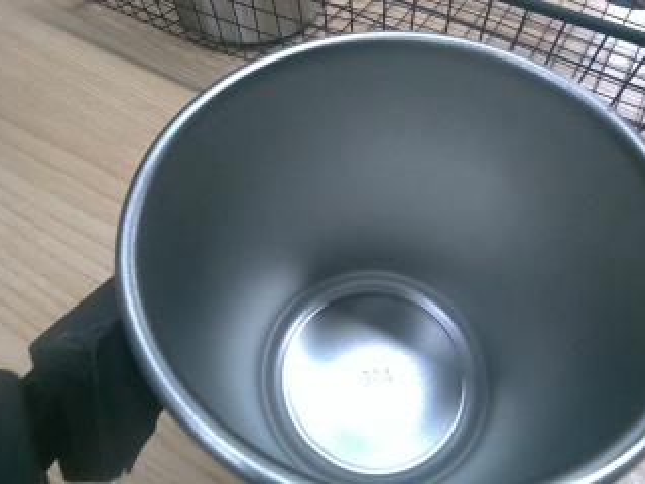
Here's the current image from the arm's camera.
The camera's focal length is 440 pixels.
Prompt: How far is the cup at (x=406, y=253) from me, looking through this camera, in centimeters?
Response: ~11.6 centimeters

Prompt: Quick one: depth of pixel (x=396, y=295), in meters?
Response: ~0.125 meters

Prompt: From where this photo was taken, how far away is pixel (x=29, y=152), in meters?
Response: ~0.221 meters

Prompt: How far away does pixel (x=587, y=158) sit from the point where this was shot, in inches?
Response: ~3.1 inches

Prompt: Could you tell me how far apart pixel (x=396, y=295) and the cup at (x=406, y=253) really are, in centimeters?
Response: ~1.5 centimeters

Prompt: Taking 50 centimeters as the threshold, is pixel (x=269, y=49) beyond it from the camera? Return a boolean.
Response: false

